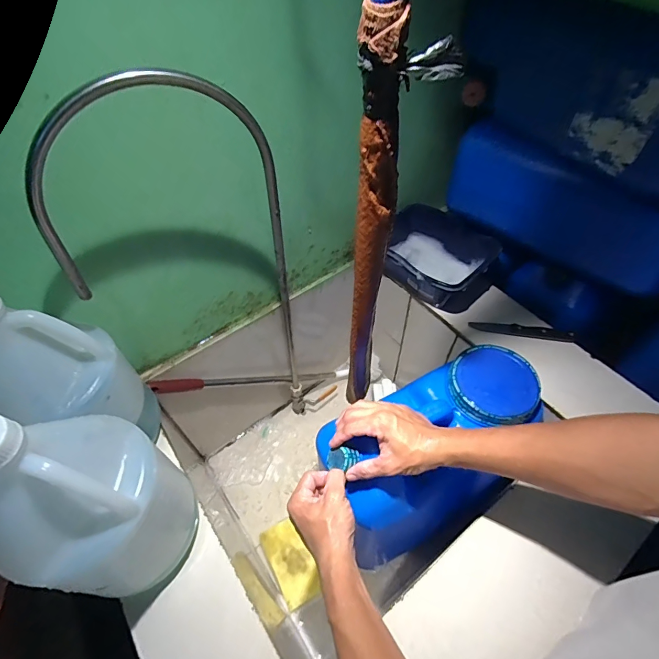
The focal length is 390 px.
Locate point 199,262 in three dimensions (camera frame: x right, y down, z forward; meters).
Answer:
(-0.191, -0.099, 0.573)

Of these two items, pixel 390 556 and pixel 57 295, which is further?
pixel 390 556

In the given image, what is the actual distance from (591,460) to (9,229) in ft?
2.02

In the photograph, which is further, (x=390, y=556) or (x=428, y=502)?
(x=390, y=556)

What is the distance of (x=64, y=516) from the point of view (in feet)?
1.05

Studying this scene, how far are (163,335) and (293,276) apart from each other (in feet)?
0.81

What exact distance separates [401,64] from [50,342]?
424 millimetres

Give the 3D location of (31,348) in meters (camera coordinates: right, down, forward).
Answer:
(-0.305, 0.019, 0.400)

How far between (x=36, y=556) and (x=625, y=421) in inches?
20.27

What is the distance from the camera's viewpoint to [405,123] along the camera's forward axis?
27.20 inches

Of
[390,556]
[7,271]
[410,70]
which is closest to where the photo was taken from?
[410,70]

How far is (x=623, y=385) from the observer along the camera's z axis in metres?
0.62

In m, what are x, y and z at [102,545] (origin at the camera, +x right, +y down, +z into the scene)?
(-0.200, 0.190, 0.344)

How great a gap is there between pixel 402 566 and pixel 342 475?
440 mm

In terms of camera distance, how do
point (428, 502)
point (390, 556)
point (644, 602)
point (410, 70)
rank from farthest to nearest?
point (390, 556)
point (428, 502)
point (644, 602)
point (410, 70)

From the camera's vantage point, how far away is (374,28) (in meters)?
0.25

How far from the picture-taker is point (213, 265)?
0.59 m

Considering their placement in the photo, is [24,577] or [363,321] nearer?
[24,577]

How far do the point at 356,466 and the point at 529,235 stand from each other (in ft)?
1.60

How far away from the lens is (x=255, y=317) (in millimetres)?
718

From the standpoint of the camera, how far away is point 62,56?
1.259 feet

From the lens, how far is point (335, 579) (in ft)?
1.26

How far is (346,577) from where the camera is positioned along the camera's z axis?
0.39 metres
